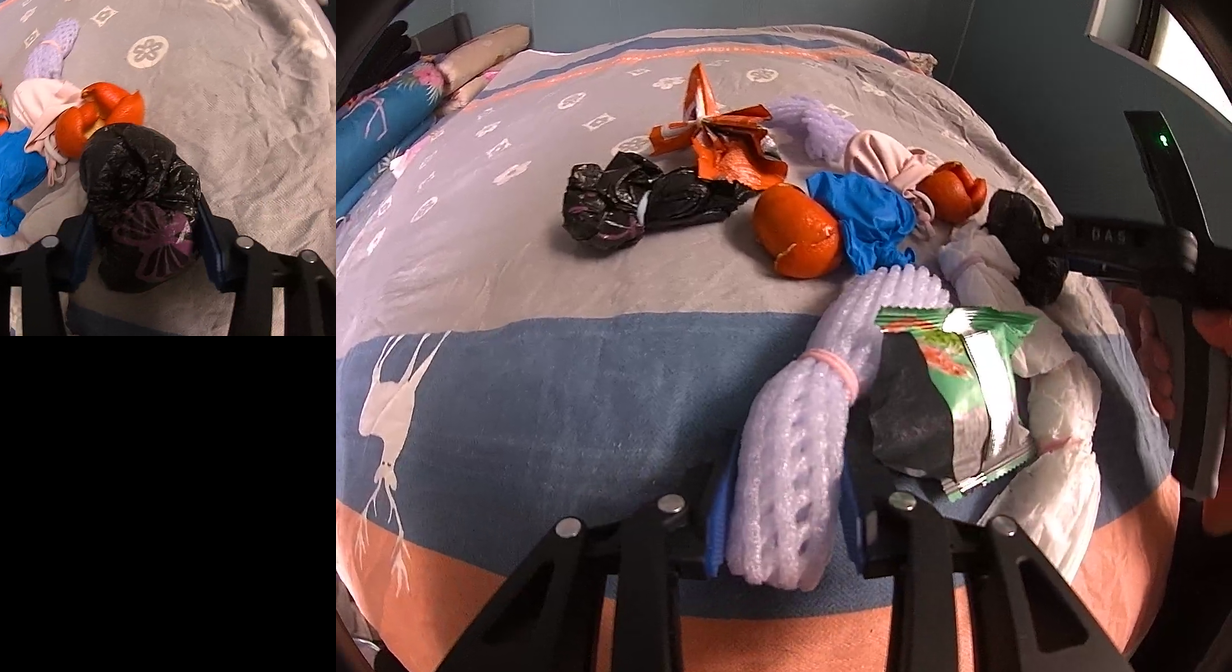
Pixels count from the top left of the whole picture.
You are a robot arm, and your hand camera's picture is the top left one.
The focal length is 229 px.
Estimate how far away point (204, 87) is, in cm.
17.1
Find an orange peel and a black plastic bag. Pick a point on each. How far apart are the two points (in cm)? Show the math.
Orange peel: at (102, 118), depth ≈ 15.4 cm
Black plastic bag: at (143, 196), depth ≈ 9.6 cm
Difference in the image plane ≈ 4.9 cm
Depth difference = 15.4 − 9.6 = 5.8 cm
Straight-line distance = √(difference in the image plane² + depth difference²) = √(4.9² + 5.8²) = 7.6 cm
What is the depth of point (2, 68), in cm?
32.0
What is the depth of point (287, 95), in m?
0.141
